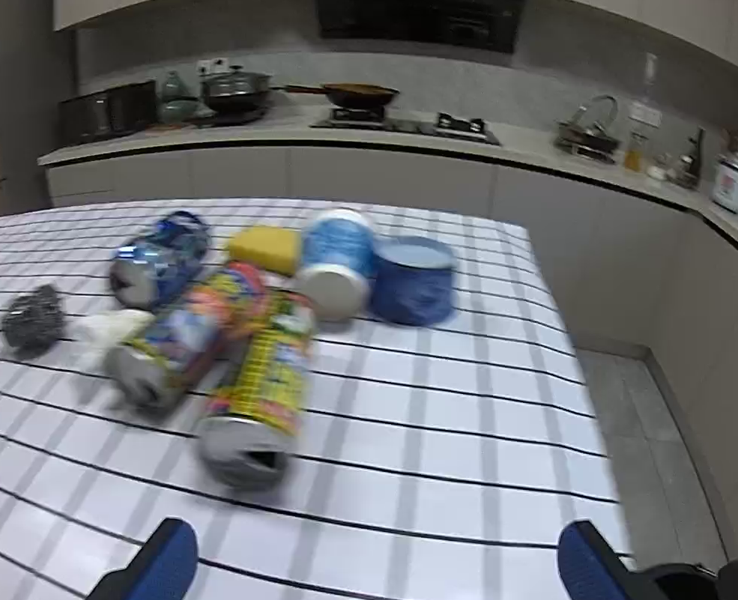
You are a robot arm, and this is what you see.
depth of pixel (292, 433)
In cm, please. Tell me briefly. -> Pixel (292, 433) has a depth from the camera of 20.9 centimeters.
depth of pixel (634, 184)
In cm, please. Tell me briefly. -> Pixel (634, 184) has a depth from the camera of 153.9 centimeters.
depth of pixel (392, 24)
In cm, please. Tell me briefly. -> Pixel (392, 24) has a depth from the camera of 180.9 centimeters.
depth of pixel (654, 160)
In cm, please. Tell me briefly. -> Pixel (654, 160) has a depth from the camera of 179.9 centimeters.
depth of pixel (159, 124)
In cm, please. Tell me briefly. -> Pixel (159, 124) has a depth from the camera of 203.1 centimeters.
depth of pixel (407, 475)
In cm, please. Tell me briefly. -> Pixel (407, 475) has a depth from the camera of 23.7 centimeters.
